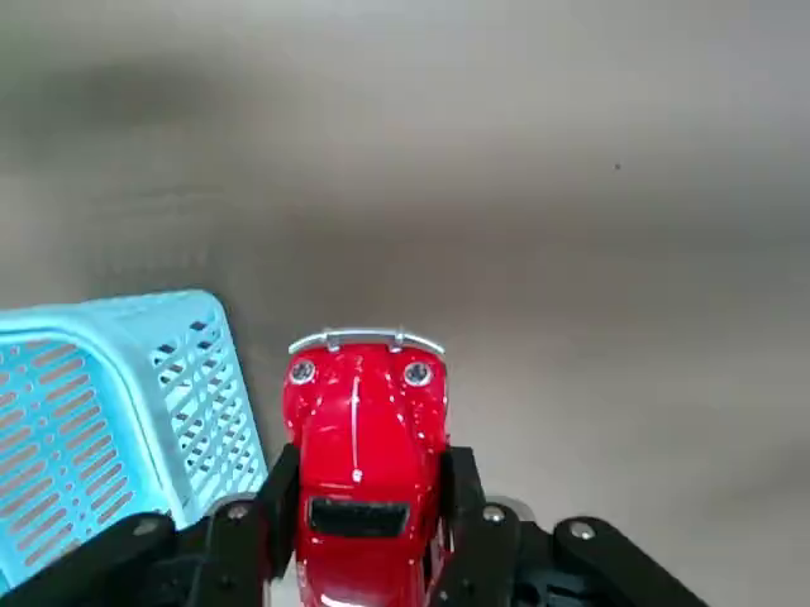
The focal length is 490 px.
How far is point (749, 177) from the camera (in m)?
0.394
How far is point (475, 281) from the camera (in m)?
0.456
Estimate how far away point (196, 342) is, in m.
0.438
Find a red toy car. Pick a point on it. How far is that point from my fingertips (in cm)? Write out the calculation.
Where the fingertips would meet: at (381, 469), depth ≈ 15.6 cm
Red toy car: at (363, 388), depth ≈ 12.9 cm
Ahead = object depth − fingertip depth = 12.9 − 15.6 = -2.7 cm
Right of the fingertips ≈ -0.3 cm
Down from the fingertips ≈ -3.0 cm
Total distance = √(ahead² + right² + down²) = √((-2.7)² + (-0.3)² + (-3.0)²) = 4.0 cm
